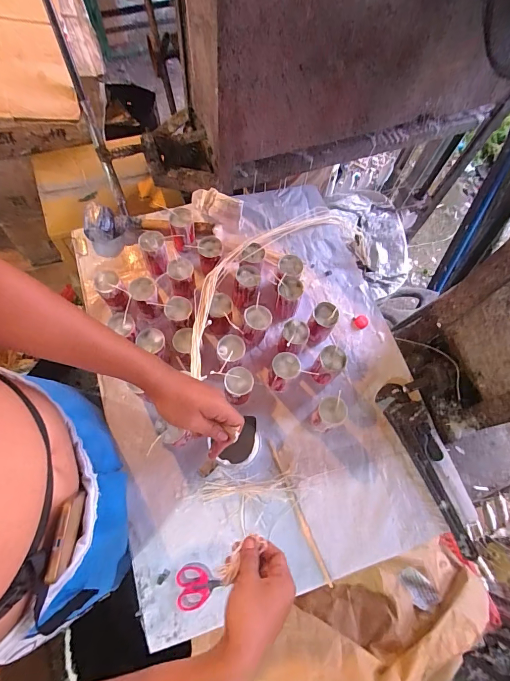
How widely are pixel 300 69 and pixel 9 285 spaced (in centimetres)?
63.4

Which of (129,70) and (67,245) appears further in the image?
(129,70)

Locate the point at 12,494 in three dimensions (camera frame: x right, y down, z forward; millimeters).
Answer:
(-211, 134, 315)

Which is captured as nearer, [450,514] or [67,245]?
[450,514]

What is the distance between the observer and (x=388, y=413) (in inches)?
27.92

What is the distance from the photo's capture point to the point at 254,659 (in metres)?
0.36

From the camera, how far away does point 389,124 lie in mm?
895

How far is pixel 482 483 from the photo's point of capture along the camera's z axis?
130.4 cm

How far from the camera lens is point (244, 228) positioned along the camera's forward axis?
85.4 cm

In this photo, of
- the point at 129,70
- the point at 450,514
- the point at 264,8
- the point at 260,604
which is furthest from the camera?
the point at 129,70

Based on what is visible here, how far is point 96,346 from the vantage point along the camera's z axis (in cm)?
42.9

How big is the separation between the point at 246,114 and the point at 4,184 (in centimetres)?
66.9

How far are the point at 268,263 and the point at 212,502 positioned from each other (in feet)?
1.67

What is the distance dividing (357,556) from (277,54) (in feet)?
2.89

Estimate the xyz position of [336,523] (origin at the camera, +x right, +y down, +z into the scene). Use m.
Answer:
(0.144, 0.322, 0.639)

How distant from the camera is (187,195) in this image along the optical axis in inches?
34.67

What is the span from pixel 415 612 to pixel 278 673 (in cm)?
32.4

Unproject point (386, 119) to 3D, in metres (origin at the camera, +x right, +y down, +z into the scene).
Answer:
(0.317, -0.534, 0.875)

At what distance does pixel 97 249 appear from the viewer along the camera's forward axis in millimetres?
800

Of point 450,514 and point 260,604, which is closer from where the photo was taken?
point 260,604

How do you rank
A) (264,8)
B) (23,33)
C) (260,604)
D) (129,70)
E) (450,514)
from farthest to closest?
1. (129,70)
2. (23,33)
3. (450,514)
4. (264,8)
5. (260,604)

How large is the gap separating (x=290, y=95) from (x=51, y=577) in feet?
2.78

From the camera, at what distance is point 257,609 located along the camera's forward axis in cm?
39.1
